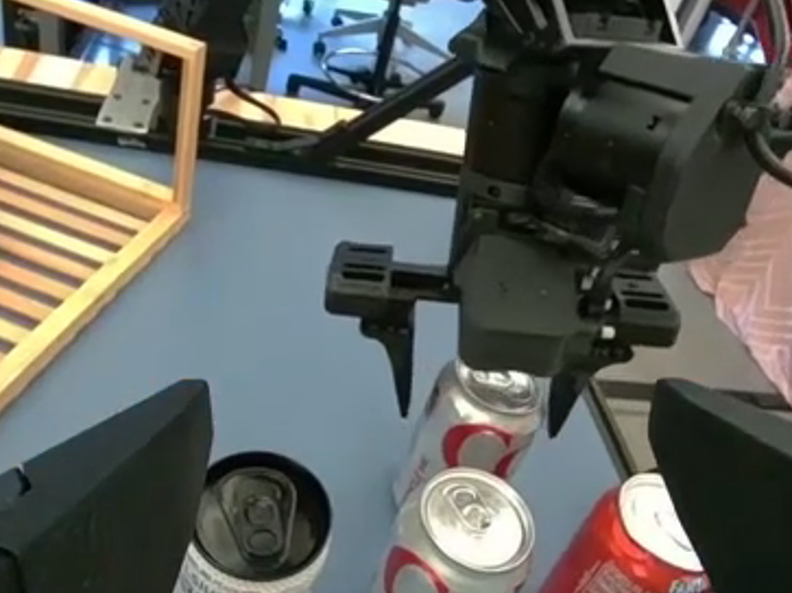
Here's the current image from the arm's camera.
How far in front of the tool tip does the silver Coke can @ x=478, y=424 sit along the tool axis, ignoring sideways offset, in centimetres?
~23.7 centimetres
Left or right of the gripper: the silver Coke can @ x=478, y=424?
Right
